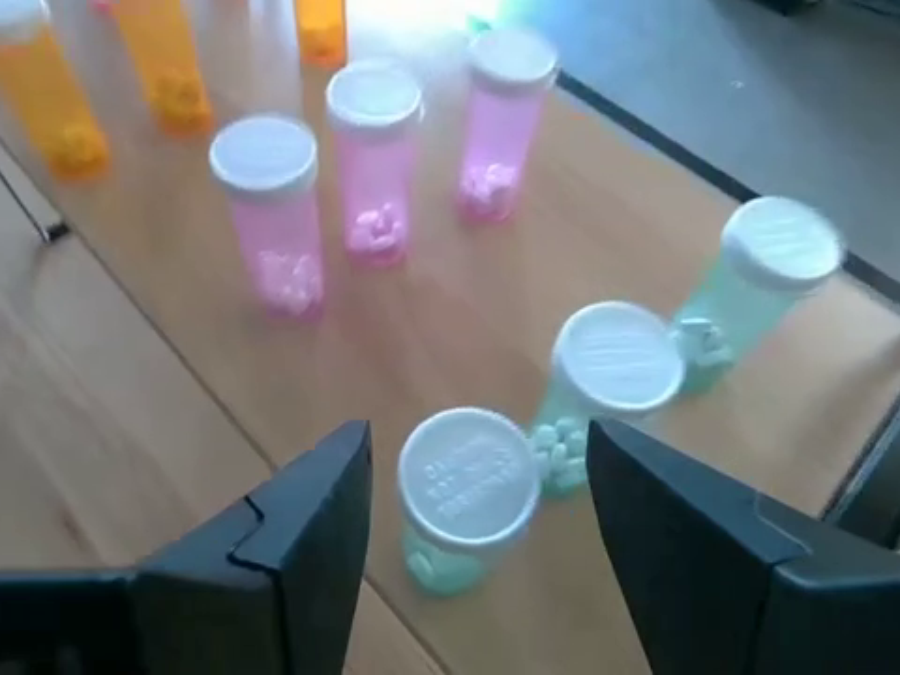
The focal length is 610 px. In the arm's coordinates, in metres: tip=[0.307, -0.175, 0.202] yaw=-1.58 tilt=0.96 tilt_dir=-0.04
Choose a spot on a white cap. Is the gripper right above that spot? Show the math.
White cap: at (780, 240)
Going straight down, the gripper lands at: (486, 457)
Error right in the image ≈ 0.074 m
Error up in the image ≈ 0.057 m
Image right, in the arm's axes = (cos(yaw), sin(yaw)) = (cos(-1.58), sin(-1.58)) = (-0.009, -1.000)
Image up, in the arm's axes = (-sin(yaw), cos(yaw)) = (1.000, -0.009)
Move = error right * image right + error up * image up = 0.074 * (-0.009, -1.000) + 0.057 * (1.000, -0.009) = (0.056, -0.075) m
New position = tip + move = (0.307, -0.175) + (0.056, -0.075) = (0.363, -0.250) m
Distance to move = sqrt(0.056^2 + (-0.075)^2) = 0.094 m
Lined up (within 0.02 m)? 0.094 >= 0.02, so no
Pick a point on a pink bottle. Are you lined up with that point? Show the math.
Pink bottle: at (263, 149)
Going straight down, the gripper lands at: (486, 457)
Error right in the image ≈ -0.053 m
Error up in the image ≈ 0.079 m
Image right, in the arm's axes = (cos(yaw), sin(yaw)) = (cos(-1.58), sin(-1.58)) = (-0.009, -1.000)
Image up, in the arm's axes = (-sin(yaw), cos(yaw)) = (1.000, -0.009)
Move = error right * image right + error up * image up = -0.053 * (-0.009, -1.000) + 0.079 * (1.000, -0.009) = (0.079, 0.052) m
New position = tip + move = (0.307, -0.175) + (0.079, 0.052) = (0.386, -0.123) m
Distance to move = sqrt(0.079^2 + 0.052^2) = 0.095 m
Lined up (within 0.02 m)? 0.095 >= 0.02, so no
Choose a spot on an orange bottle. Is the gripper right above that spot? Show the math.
Orange bottle: at (167, 96)
Going straight down, the gripper lands at: (486, 457)
Error right in the image ≈ -0.108 m
Error up in the image ≈ 0.157 m
Image right, in the arm's axes = (cos(yaw), sin(yaw)) = (cos(-1.58), sin(-1.58)) = (-0.009, -1.000)
Image up, in the arm's axes = (-sin(yaw), cos(yaw)) = (1.000, -0.009)
Move = error right * image right + error up * image up = -0.108 * (-0.009, -1.000) + 0.157 * (1.000, -0.009) = (0.158, 0.107) m
New position = tip + move = (0.307, -0.175) + (0.158, 0.107) = (0.465, -0.068) m
Distance to move = sqrt(0.158^2 + 0.107^2) = 0.191 m
Lined up (within 0.02 m)? 0.191 >= 0.02, so no
